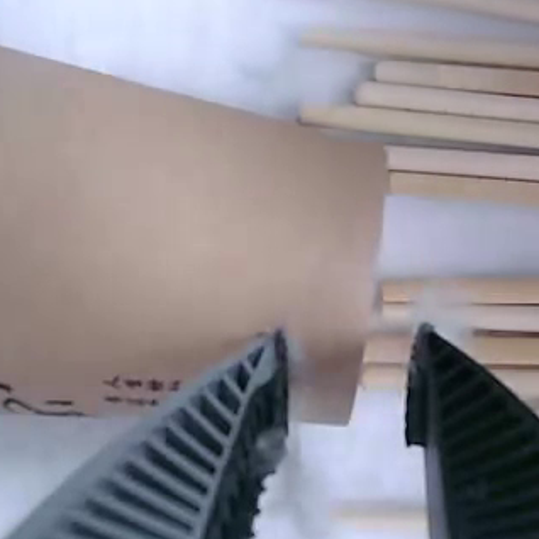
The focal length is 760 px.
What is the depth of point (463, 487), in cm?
9.5
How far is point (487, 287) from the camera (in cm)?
16.6
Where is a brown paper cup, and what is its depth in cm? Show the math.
Pixel: (29, 233)
Edges: (82, 413), (88, 72)
Span in pixels = √((88 − 82)² + (413 − 72)²) = 341 px
Physical span ≈ 6.4 cm
Depth = focal length × physical span / span in pixels = 760 × 6.4 / 341 = 14.3 cm
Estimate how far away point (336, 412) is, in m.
0.15
